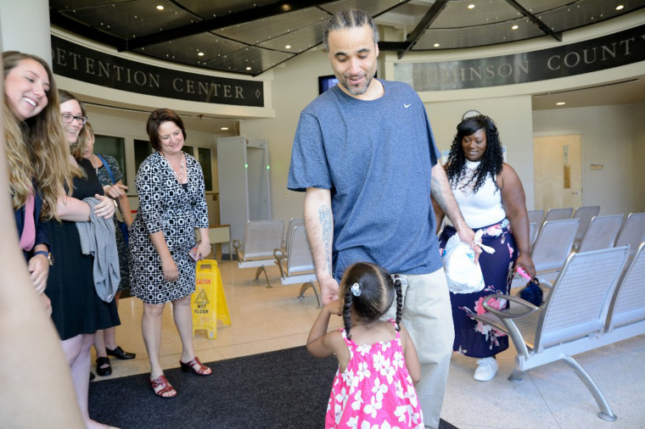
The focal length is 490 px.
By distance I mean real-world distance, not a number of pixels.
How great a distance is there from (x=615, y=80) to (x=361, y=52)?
9.35 meters

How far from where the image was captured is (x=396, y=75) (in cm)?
1012

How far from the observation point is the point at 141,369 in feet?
11.0

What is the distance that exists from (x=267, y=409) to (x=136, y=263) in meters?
1.13

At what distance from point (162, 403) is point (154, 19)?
621cm

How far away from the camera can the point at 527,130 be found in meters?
10.0

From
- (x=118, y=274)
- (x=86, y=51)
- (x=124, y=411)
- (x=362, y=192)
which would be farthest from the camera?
(x=86, y=51)

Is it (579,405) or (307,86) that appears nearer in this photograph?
(579,405)

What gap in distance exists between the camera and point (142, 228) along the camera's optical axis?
2818mm

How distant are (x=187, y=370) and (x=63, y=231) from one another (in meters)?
1.51

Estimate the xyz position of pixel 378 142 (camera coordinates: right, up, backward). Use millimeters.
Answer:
(191, 246, -1672)

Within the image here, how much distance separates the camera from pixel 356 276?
1.62m

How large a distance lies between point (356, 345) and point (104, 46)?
319 inches

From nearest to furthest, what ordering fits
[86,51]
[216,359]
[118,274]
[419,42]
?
1. [118,274]
2. [216,359]
3. [86,51]
4. [419,42]

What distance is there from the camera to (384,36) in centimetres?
1034

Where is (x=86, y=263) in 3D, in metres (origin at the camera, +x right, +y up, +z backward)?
(-1.03, -0.21, -2.13)

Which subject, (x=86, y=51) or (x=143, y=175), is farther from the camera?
(x=86, y=51)

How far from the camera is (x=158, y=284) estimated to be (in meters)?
2.82

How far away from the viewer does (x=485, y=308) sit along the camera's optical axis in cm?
257

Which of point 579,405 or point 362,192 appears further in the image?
point 579,405

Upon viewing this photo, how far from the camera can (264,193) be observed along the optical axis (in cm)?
1072

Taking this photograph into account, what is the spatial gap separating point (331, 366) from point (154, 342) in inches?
44.4

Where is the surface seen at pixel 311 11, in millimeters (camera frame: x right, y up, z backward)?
(-157, 3006, -7211)
